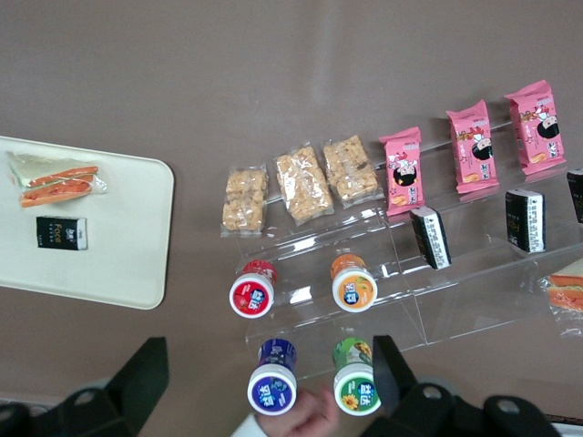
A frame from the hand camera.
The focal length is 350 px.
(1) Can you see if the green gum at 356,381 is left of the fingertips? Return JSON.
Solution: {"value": false}
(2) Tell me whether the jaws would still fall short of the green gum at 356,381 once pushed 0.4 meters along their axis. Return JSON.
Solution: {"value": false}
